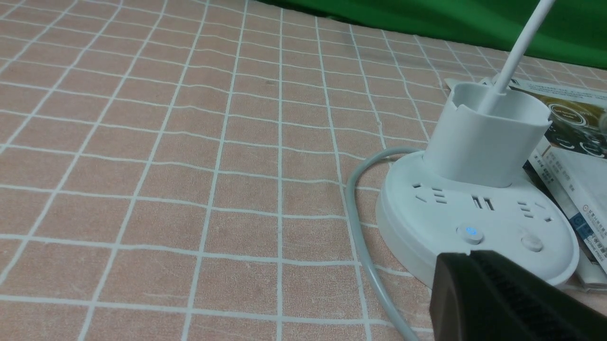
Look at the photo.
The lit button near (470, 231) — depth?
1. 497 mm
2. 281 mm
2
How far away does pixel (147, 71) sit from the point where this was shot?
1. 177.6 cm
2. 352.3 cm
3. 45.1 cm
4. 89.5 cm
3
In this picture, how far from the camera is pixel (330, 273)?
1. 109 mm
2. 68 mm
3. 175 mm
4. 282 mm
4
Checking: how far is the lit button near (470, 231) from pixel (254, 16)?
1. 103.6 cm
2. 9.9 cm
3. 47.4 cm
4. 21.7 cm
3
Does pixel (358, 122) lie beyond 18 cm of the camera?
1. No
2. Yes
2
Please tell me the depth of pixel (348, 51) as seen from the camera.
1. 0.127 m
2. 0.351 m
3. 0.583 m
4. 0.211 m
3
